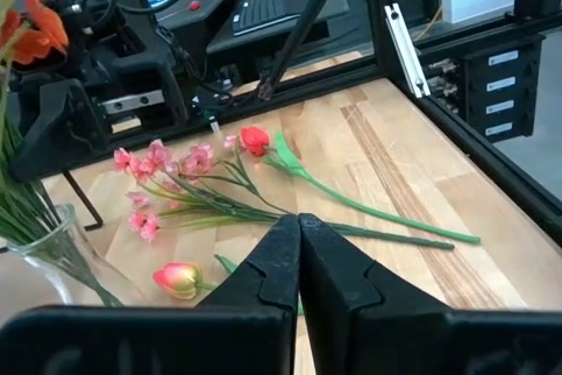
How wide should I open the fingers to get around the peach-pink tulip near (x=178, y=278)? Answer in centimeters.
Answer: 3.0
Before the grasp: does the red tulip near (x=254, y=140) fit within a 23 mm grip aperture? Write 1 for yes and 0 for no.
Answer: 0
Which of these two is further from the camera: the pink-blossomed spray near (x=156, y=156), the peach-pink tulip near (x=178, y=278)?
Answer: pink-blossomed spray
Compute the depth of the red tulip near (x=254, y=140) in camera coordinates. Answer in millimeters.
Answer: 524
